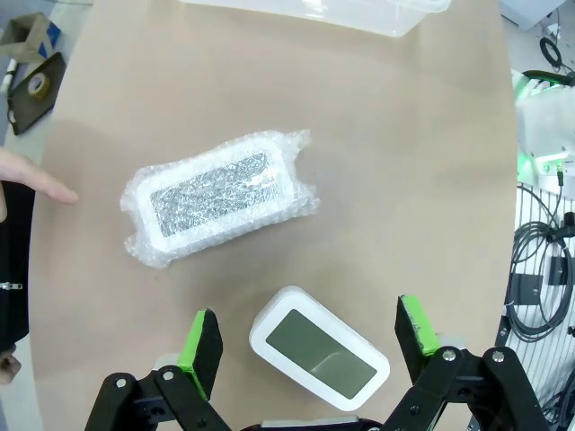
Measured from the camera, the point at (291, 101) is 33.5 centimetres away.
The 3D distance between the point at (291, 101) and the point at (432, 239) comes to 21.8 centimetres.
The point at (108, 417) is at a depth of 7.0 centimetres.
Looking at the point at (349, 375) and the point at (13, 126), what sits nearer the lens is the point at (349, 375).
The camera depth at the point at (422, 148) is 34.3 centimetres.
The camera sees the point at (432, 239) at a depth of 34.0 centimetres.
